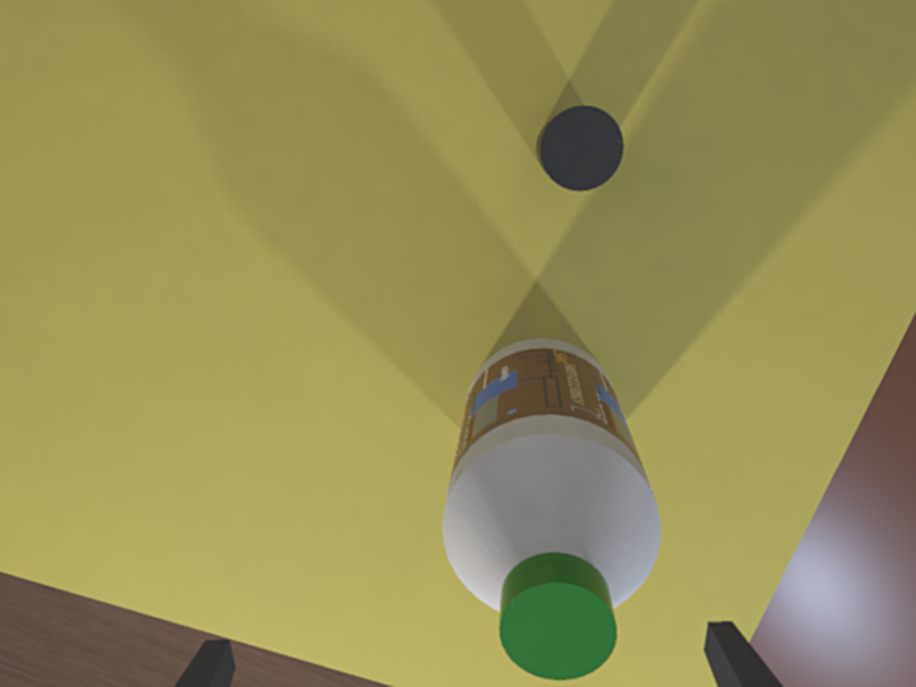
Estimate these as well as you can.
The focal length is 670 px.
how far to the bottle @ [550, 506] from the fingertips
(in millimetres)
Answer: about 83 mm
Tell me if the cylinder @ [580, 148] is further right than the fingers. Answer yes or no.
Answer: yes
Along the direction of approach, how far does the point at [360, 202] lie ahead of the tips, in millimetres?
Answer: about 212 mm
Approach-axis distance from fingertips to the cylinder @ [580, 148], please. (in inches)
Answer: about 5.7 in
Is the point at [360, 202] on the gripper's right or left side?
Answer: left
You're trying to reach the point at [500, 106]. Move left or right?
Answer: right
